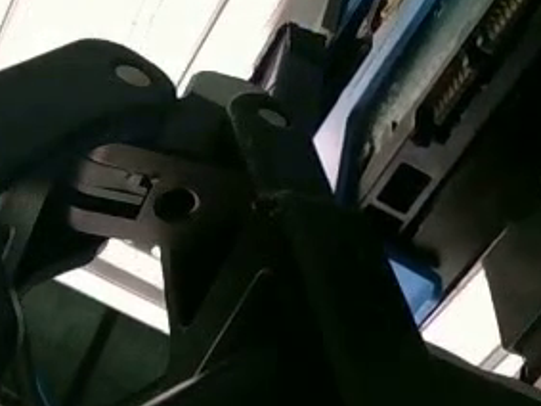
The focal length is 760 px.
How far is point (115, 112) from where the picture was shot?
3.82 inches

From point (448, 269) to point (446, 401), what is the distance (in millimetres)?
46

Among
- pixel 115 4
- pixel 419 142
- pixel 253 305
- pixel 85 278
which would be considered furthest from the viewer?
pixel 85 278

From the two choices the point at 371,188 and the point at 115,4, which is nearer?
the point at 371,188

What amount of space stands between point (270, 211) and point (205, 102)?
29mm

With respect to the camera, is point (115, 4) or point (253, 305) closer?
point (253, 305)

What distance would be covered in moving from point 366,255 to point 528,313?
46mm

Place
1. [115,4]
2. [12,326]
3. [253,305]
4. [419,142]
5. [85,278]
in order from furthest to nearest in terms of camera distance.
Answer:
[85,278], [115,4], [419,142], [253,305], [12,326]

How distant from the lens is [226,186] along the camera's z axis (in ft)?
0.346

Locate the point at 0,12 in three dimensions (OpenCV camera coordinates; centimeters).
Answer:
(-9.6, -6.9, 28.2)

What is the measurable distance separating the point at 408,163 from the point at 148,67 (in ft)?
0.132

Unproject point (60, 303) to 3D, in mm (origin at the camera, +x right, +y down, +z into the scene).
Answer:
(-384, 185, 1469)

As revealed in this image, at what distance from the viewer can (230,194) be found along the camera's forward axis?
4.17 inches

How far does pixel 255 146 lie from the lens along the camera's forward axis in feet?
0.346

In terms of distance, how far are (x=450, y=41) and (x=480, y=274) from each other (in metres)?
0.219

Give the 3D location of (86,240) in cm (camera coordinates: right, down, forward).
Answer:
(-2.3, 0.5, 10.2)

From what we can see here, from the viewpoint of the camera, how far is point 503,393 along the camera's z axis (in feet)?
0.288

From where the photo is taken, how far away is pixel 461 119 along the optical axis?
0.108 m

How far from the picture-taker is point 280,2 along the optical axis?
0.263 m

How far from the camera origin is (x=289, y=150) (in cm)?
10.7

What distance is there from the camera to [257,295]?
91mm

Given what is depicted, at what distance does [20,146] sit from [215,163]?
0.091ft
